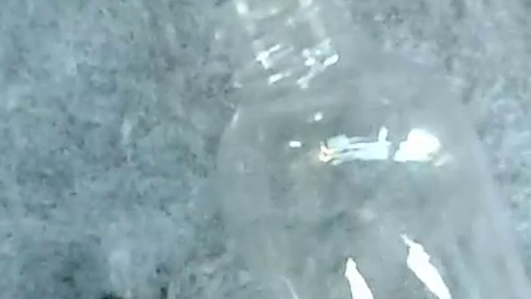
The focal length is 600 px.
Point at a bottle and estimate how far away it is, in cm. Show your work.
Pixel: (360, 202)
Endpoints: (269, 282), (493, 190)
Size in the image = √((493 - 269)² + (282 - 190)²) = 242 px
Real size ≈ 5.2 cm
Distance from the camera = focal length · real size / size in the image = 600 · 5.2 / 242 = 12.9 cm
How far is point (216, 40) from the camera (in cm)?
11.2
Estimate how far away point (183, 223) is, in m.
0.12
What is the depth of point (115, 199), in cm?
11.4
